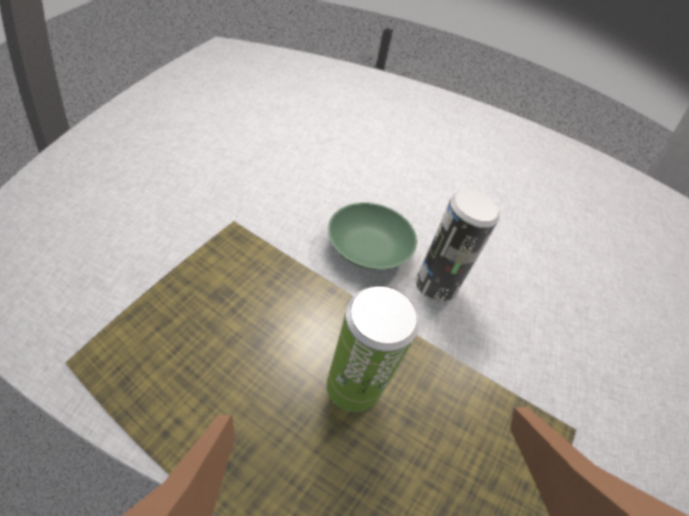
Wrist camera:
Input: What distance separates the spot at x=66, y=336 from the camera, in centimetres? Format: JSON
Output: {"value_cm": 35.7}
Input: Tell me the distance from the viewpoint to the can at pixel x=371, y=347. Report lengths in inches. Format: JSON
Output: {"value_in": 10.4}
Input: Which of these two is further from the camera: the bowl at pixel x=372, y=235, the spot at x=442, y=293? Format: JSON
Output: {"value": "bowl at pixel x=372, y=235"}
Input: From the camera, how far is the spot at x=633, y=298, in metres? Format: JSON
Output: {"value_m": 0.520}
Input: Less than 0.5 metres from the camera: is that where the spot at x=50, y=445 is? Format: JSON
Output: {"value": false}
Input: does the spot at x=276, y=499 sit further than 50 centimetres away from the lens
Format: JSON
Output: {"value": false}
